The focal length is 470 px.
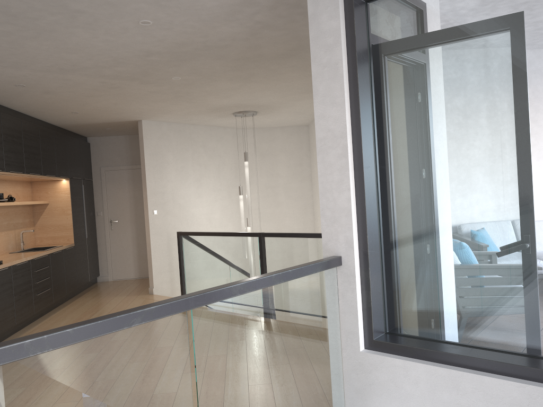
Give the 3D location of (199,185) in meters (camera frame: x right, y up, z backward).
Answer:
(-1.23, 0.30, -8.04)

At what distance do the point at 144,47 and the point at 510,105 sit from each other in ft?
9.31

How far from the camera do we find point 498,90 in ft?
6.93

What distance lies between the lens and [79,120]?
688 centimetres

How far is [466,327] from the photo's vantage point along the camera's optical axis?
227 cm

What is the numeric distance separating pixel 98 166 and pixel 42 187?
1399 mm

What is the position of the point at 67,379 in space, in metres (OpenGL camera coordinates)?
(-0.61, -0.52, -1.40)

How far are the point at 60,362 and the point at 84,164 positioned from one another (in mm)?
7497

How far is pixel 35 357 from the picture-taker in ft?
4.38

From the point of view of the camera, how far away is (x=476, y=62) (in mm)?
2166

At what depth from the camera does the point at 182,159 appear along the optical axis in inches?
306

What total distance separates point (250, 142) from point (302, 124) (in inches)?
40.9

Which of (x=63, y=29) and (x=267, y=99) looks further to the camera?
(x=267, y=99)

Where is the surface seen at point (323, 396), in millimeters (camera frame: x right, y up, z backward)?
(265, -979, -2383)

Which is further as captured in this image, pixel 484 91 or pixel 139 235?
pixel 139 235

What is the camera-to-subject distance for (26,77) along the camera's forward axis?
4445 mm

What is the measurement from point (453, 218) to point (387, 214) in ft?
1.14

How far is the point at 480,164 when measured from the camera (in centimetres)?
218

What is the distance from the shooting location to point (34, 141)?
6.31 meters

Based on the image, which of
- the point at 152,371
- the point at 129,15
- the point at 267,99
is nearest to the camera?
the point at 152,371

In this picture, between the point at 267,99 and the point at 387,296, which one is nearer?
the point at 387,296

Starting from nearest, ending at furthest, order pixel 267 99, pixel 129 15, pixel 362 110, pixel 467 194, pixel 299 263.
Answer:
pixel 467 194, pixel 362 110, pixel 129 15, pixel 299 263, pixel 267 99

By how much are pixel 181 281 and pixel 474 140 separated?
502 centimetres
